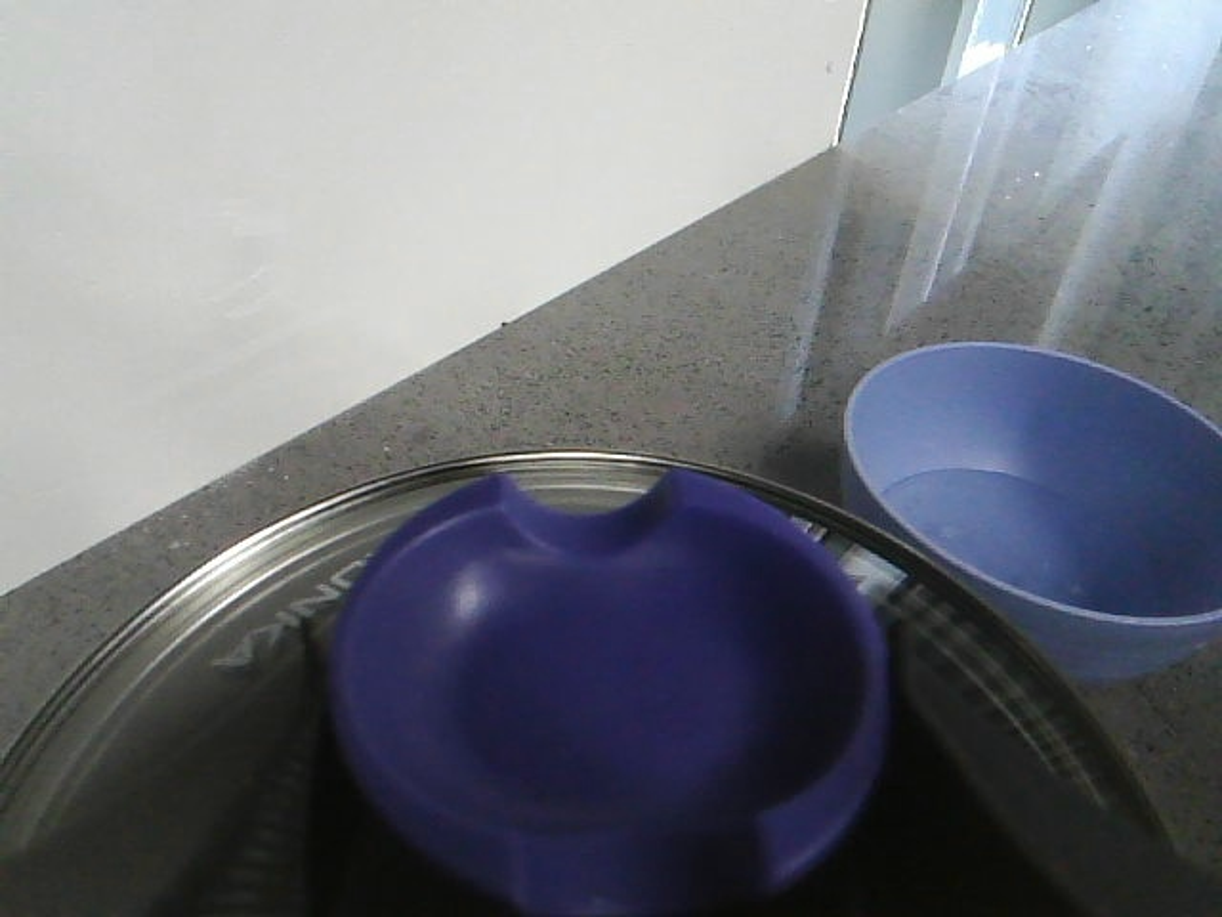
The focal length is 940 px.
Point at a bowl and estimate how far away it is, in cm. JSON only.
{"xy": [617, 711], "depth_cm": 11.1}
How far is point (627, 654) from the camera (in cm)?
11.7
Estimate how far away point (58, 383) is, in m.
0.322
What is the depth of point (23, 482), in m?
0.329
